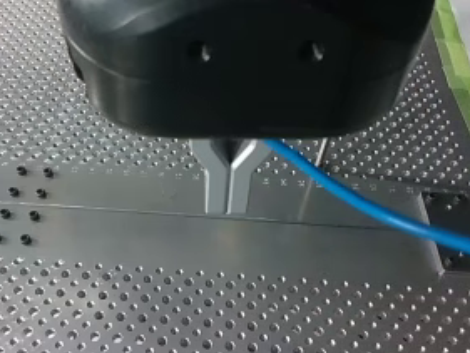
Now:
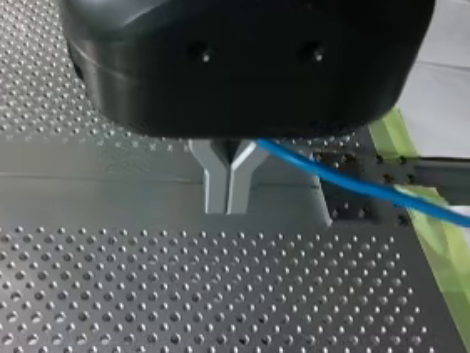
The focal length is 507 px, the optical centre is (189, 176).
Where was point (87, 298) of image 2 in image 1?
[186, 344]
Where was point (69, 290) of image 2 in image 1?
[168, 335]
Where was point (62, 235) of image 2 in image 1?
[160, 275]
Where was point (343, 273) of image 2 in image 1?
[458, 331]
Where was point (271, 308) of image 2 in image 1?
out of view
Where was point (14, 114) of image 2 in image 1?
[113, 147]
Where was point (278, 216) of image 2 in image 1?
[384, 264]
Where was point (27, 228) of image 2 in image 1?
[127, 266]
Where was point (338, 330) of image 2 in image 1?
out of view
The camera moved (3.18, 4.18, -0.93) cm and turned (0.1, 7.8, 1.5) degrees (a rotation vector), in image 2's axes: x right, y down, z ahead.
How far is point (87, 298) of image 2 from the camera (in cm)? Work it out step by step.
In image 1: (186, 344)
Lens distortion: small
With the camera's turn undone = (186, 344) rotated by (-0.1, -7.8, -1.5) degrees = (121, 348)
Parallax in y = 348 - 298 = 50 px
Pixels from centre = 348 - 176 = 172 px
Depth = (focal length * move down - pixels from centre * move ahead) / parallax = (507 * 4.18 - 172 * (-0.93)) / 50 = (2119.26 - (-159.96)) / 50 = 2279.22 / 50 = 45.6 cm
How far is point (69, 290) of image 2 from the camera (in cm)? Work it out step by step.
In image 1: (168, 335)
Lens distortion: small
With the camera's turn undone = (168, 335) rotated by (-0.1, -7.8, -1.5) degrees = (102, 340)
Parallax in y = 340 - 290 = 50 px
Pixels from centre = 340 - 176 = 164 px
Depth = (focal length * move down - pixels from centre * move ahead) / parallax = (507 * 4.18 - 164 * (-0.93)) / 50 = (2119.26 - (-152.52)) / 50 = 2271.78 / 50 = 45.4 cm
